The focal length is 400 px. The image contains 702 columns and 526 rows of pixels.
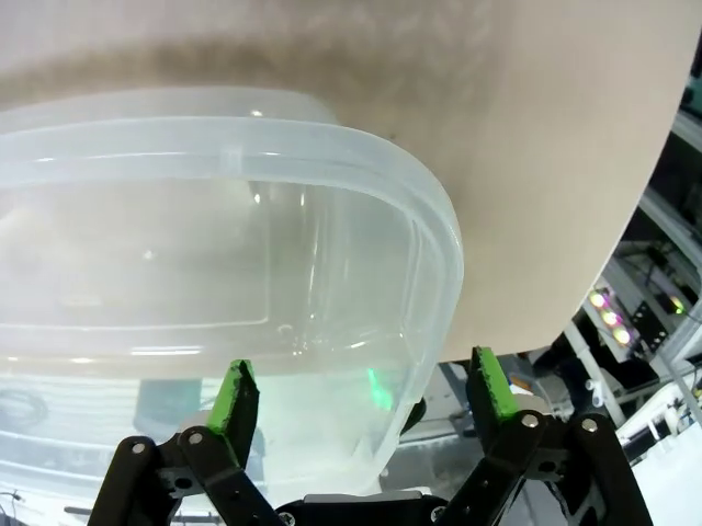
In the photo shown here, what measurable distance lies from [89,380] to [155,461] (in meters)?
0.218

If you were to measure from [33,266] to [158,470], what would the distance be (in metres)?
0.164

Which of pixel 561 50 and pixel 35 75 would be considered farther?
pixel 561 50

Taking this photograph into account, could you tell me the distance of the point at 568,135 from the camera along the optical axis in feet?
0.587

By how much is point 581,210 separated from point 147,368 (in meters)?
0.305

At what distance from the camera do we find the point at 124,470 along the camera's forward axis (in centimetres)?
7.9

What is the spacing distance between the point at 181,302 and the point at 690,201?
1535 mm

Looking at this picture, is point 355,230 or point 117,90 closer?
point 117,90

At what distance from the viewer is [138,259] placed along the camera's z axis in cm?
18.6

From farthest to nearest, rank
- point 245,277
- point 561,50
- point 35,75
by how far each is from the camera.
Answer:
point 245,277
point 561,50
point 35,75

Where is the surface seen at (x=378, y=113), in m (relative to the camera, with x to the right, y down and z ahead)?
(0.012, -0.067, 0.159)

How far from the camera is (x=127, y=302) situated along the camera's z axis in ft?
0.669

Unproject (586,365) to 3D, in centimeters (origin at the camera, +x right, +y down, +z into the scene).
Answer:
(91.0, 36.6, 132.8)

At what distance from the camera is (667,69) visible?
0.154 metres

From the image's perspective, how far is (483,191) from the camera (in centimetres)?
19.6

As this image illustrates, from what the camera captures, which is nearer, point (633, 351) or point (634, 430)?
point (634, 430)

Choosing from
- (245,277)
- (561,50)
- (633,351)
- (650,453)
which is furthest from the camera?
(633,351)

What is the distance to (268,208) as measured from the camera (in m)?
0.182

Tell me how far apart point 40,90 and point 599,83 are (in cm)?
26.2

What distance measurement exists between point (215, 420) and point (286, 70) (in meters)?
0.127

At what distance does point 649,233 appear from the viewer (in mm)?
1174

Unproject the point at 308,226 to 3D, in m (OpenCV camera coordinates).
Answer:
(-0.021, -0.022, 0.192)

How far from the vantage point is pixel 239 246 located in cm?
19.3
